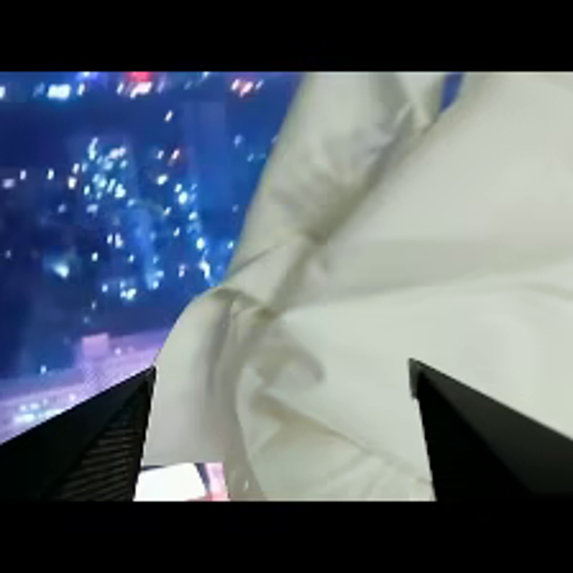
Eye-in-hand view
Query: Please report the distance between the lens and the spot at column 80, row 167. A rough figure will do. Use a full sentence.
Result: The spot at column 80, row 167 is at a depth of 28 centimeters.
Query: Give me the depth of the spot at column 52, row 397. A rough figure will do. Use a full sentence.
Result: In camera coordinates, the spot at column 52, row 397 has a depth of 30 centimeters.
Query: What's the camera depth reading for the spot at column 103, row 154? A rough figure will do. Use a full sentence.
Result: The depth of the spot at column 103, row 154 is 29 centimeters.
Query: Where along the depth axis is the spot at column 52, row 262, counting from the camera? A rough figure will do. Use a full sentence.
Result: Relative to the camera, the spot at column 52, row 262 sits at a depth of 29 centimeters.
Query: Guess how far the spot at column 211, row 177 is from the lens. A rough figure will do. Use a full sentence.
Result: Looking through the camera, the spot at column 211, row 177 is about 31 centimeters away.
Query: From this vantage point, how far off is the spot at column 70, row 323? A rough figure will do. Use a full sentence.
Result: From the lens, the spot at column 70, row 323 is about 29 centimeters away.
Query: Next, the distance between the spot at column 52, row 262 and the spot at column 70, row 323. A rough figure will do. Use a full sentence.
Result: The segment joining the spot at column 52, row 262 and the spot at column 70, row 323 has a length of 3 centimeters.
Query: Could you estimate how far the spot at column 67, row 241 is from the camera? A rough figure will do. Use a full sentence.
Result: The spot at column 67, row 241 is at a depth of 29 centimeters.
